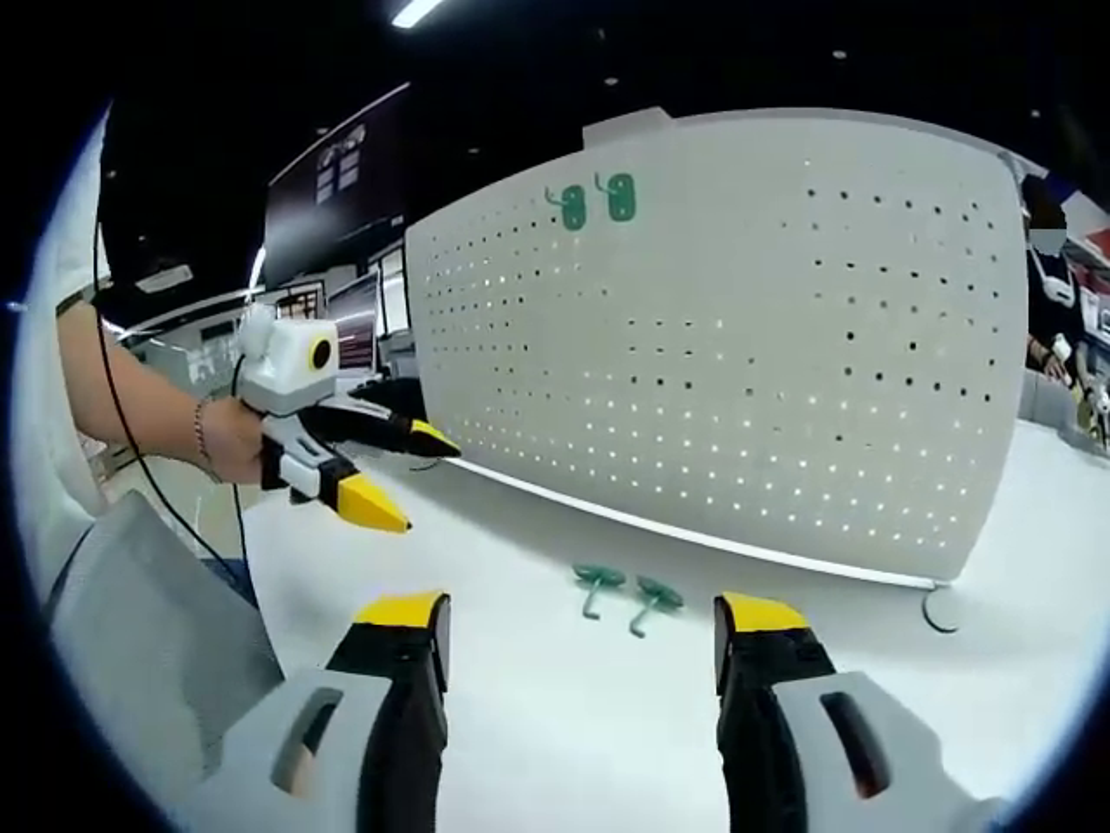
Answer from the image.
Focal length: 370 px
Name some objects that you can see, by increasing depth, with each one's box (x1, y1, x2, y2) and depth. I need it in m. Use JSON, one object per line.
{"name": "white pegboard", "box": [408, 118, 1027, 580], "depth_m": 0.228}
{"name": "green plastic hook", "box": [630, 576, 685, 639], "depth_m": 0.264}
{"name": "green plastic hook", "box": [593, 172, 637, 222], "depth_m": 0.267}
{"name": "green plastic hook", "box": [572, 564, 626, 621], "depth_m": 0.290}
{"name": "green plastic hook", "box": [545, 184, 588, 231], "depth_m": 0.296}
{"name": "large black screen", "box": [264, 85, 408, 288], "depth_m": 0.572}

